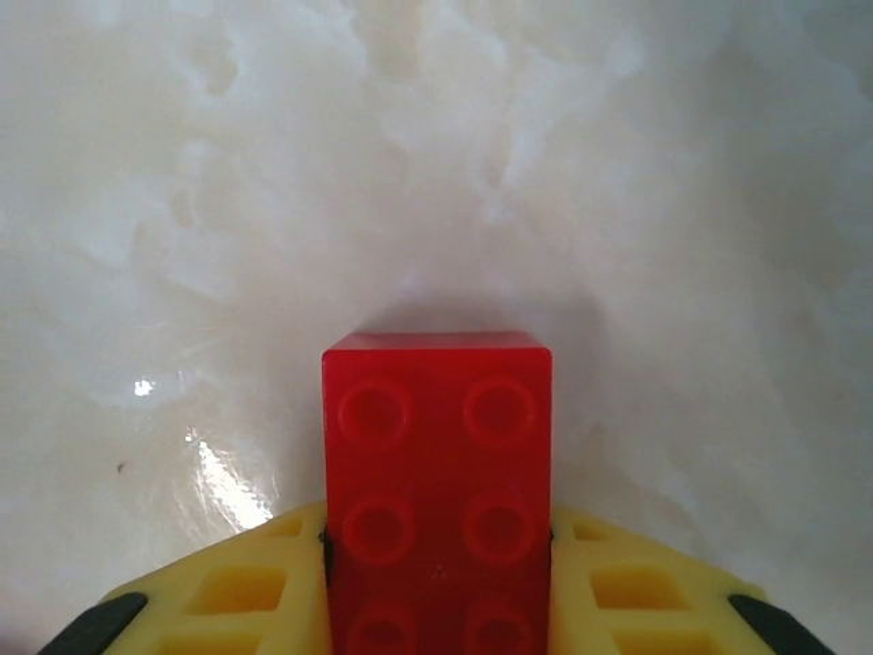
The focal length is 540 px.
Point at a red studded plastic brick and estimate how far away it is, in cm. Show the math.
Position in the image: (438, 419)
Edge pixels: (328, 493), (549, 493)
Size in the image = 549 - 328 = 221 px
Physical size ≈ 3.0 cm
Distance from the camera = focal length * physical size / size in the image = 540 * 3.0 / 221 = 7.3 cm
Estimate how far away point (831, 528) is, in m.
0.10
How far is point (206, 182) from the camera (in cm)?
8.9
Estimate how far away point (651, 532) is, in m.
0.10
